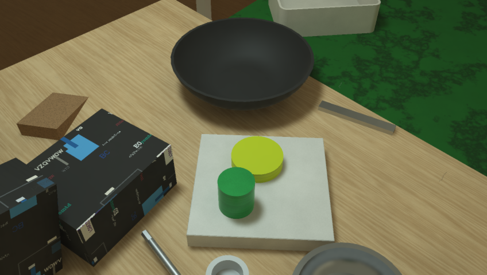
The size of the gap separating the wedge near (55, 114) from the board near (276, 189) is 5.3 inches.
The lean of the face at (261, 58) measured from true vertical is 59°.
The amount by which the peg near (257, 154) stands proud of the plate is 0.4 inches.
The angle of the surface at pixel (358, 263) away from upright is 37°.
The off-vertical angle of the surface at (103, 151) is 90°.
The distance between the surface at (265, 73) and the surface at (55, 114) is 8.8 inches.
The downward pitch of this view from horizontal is 45°.
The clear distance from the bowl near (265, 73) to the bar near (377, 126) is 1.1 inches.
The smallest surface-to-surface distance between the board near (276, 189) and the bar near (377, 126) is 2.0 inches.
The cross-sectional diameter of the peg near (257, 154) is 1.8 inches.
